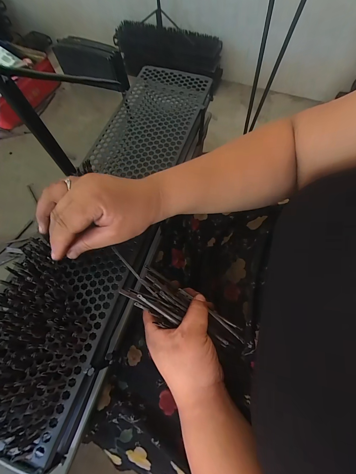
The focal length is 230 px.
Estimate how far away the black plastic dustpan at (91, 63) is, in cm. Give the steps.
Endpoints: (52, 49), (125, 71)
Real size ≈ 17.7 cm
Size in pixels = √((125 - 52)² + (71 - 49)²) = 76 px
Depth = focal length × real size / size in pixels = 230 × 17.7 / 76 = 53.6 cm
